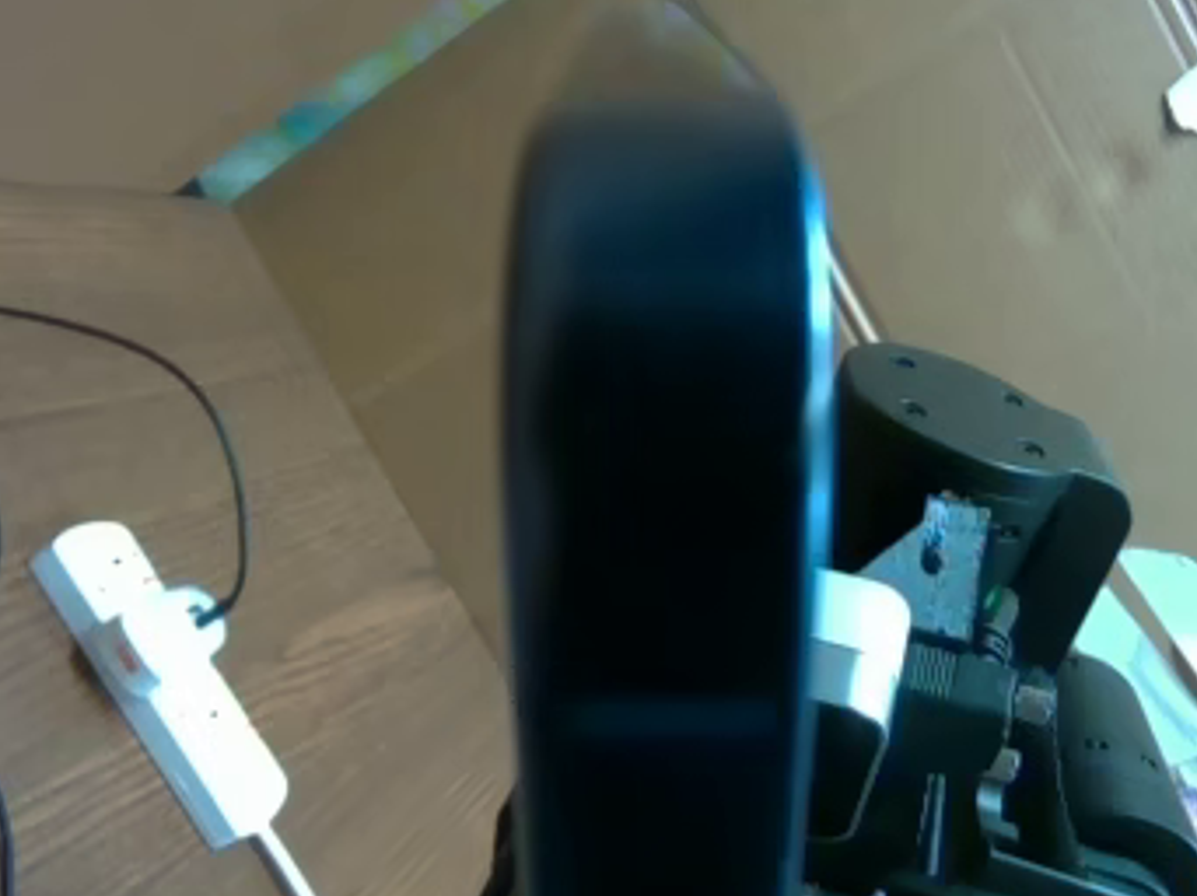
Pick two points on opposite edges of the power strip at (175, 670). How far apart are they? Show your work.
Physical span ≈ 20.8 cm
Opposite edges: (81, 525), (271, 819)
Span in pixels = √((271 − 81)² + (819 − 525)²) = 350 px
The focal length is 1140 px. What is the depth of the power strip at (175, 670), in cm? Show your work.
Distance from the camera = focal length × physical span / span in pixels = 1140 × 20.8 / 350 = 67.7 cm
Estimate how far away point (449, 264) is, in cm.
99.7
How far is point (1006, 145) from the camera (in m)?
0.87
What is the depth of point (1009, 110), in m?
0.86
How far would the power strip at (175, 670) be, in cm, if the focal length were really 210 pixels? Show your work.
Distance from the camera = focal length × physical span / span in pixels = 210 × 20.8 / 350 = 12.5 cm
